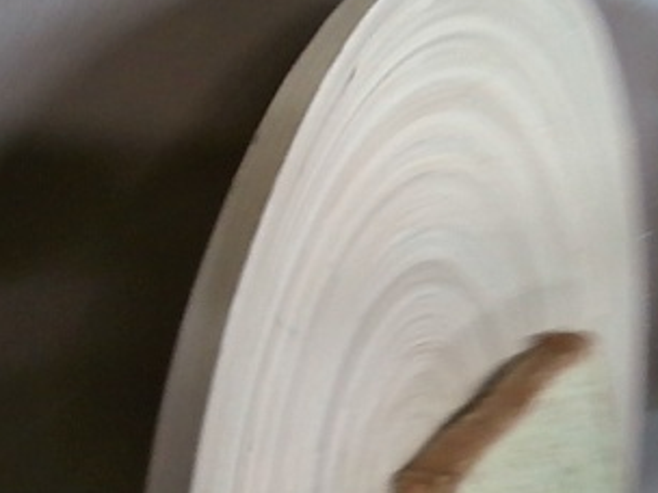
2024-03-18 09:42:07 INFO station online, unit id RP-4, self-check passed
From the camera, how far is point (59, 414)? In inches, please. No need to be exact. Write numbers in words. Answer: seven inches
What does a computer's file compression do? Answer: It makes files take up less storage space by encoding their data more efficiently.
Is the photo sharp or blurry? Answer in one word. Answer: Blurry
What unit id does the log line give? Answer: The unit id in the log line is RP-4.
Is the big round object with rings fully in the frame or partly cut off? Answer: It is partly cut off by the edge of the frame.
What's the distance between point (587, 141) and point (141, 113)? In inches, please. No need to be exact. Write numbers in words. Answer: eight inches
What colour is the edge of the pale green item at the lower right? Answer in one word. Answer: Brown
